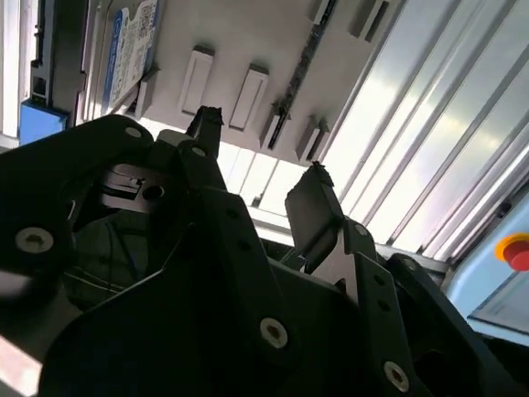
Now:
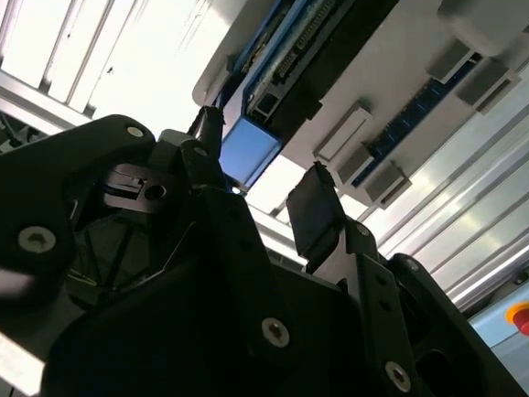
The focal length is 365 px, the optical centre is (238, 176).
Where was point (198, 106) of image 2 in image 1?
[111, 107]
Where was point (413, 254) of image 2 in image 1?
[378, 207]
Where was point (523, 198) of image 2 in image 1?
[476, 122]
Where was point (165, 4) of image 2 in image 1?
hidden
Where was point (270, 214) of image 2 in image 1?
hidden
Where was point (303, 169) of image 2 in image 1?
[230, 144]
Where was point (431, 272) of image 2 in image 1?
[405, 222]
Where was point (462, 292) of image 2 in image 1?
[449, 237]
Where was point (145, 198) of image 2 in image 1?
on the gripper
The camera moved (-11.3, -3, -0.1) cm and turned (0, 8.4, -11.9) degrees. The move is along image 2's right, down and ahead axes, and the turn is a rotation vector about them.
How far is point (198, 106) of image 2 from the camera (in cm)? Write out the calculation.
Match in image 1: (111, 107)
Lens distortion: small
Corrected for the turn = (111, 107) rotated by (0, -8.4, 11.9) degrees = (66, 71)
Disparity in x = 66 - 198 = -132 px
Pixels from centre = 66 - 238 = -172 px
Depth = (focal length · move right - pixels from centre · move ahead) / disparity = (365 · (-11.3) - (-172) · (-0.1)) / (-132) = (-4124.5 - 17.2) / (-132) = -4141.7 / (-132) = 31.4 cm
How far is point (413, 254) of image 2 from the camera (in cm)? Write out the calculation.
Match in image 1: (378, 207)
Lens distortion: small
Corrected for the turn = (378, 207) rotated by (0, -8.4, 11.9) degrees = (311, 227)
Disparity in x = 311 - 413 = -102 px
Pixels from centre = 311 - 238 = 73 px
Depth = (focal length · move right - pixels from centre · move ahead) / disparity = (365 · (-11.3) - 73 · (-0.1)) / (-102) = (-4124.5 - (-7.3)) / (-102) = -4117.2 / (-102) = 40.4 cm
